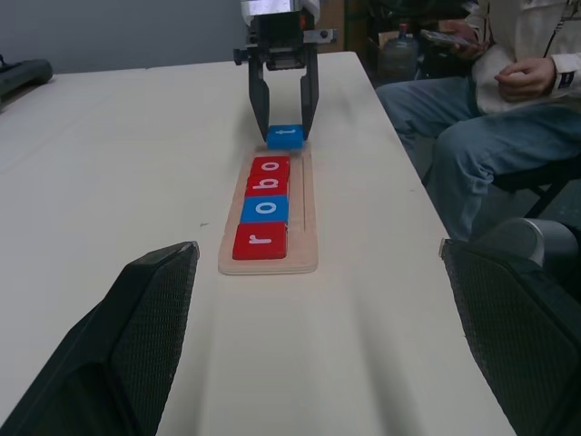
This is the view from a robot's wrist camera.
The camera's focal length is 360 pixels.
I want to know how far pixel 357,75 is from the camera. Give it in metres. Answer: 0.532
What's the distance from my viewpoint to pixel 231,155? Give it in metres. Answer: 0.349
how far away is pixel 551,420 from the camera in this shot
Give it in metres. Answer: 0.063
